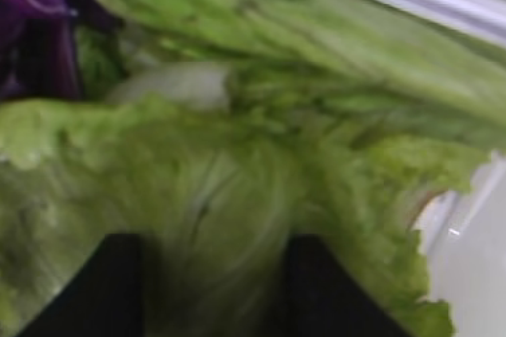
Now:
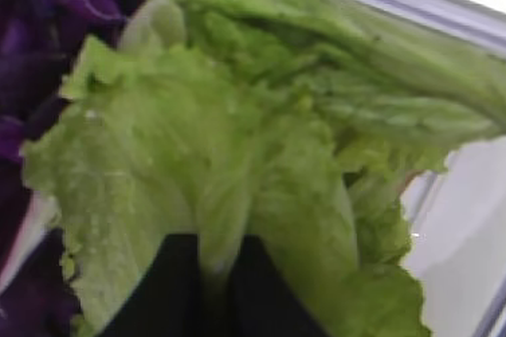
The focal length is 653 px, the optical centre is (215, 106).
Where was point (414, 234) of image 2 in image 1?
[432, 267]
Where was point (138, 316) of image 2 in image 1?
on the gripper
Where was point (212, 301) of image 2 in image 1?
on the gripper
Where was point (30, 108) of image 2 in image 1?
out of view
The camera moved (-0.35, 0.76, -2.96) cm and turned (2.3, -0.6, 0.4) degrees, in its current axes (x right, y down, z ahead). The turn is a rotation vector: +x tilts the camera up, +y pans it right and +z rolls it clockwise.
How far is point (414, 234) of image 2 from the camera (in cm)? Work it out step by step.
In image 1: (432, 267)
Lens distortion: small
With the camera's turn undone = (432, 267) rotated by (-2.3, 0.6, -0.4) degrees = (443, 294)
Parallax in y = 294 - 234 = 60 px
Pixels from centre = 294 - 106 = 188 px
Depth = (focal length * move down - pixels from centre * move ahead) / parallax = (653 * 0.76 - 188 * (-2.96)) / 60 = (496.28 - (-556.48)) / 60 = 1052.76 / 60 = 17.5 cm
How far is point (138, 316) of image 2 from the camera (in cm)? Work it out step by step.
In image 1: it moves with the camera, so can't triangulate
Depth: about 8.8 cm
